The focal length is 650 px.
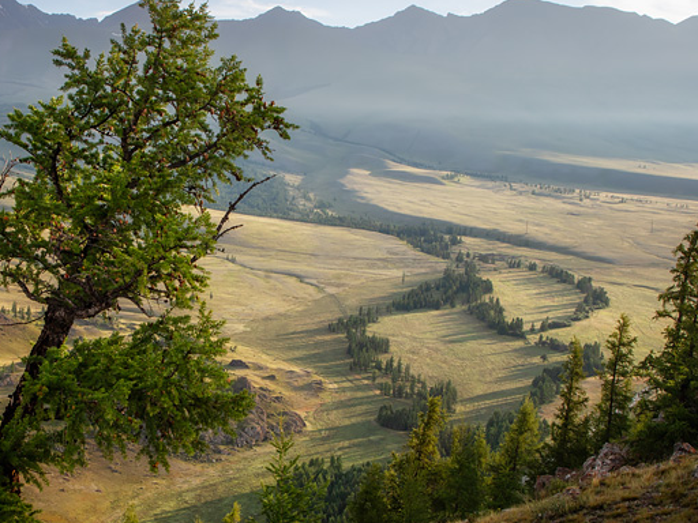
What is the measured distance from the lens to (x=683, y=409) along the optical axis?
3899 cm

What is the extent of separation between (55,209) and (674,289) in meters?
41.8

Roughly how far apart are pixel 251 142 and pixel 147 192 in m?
3.05

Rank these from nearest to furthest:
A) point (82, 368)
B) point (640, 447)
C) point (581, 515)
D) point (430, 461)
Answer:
1. point (82, 368)
2. point (581, 515)
3. point (640, 447)
4. point (430, 461)

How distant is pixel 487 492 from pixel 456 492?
84.5 inches

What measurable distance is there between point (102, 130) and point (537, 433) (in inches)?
2008

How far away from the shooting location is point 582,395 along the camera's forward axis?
167ft

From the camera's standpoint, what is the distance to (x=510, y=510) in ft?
87.8

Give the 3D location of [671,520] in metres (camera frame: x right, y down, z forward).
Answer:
(8.56, 7.21, 19.85)

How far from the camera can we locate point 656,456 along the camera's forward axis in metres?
37.6

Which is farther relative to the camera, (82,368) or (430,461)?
(430,461)

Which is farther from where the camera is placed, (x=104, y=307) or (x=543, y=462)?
(x=543, y=462)

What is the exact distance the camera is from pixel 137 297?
46.1 feet

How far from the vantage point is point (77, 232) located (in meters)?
13.8

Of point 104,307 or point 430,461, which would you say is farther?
point 430,461

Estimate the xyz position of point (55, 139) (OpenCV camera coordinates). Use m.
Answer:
(-6.35, -2.66, 13.28)

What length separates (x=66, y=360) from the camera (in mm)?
12630

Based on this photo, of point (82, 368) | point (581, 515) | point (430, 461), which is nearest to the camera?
point (82, 368)

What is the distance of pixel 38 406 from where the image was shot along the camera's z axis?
13.3m

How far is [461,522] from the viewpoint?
2609cm

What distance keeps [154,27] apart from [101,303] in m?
6.70

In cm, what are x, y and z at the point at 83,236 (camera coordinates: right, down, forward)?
(-602, -60, 1394)

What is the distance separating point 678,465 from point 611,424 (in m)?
22.4
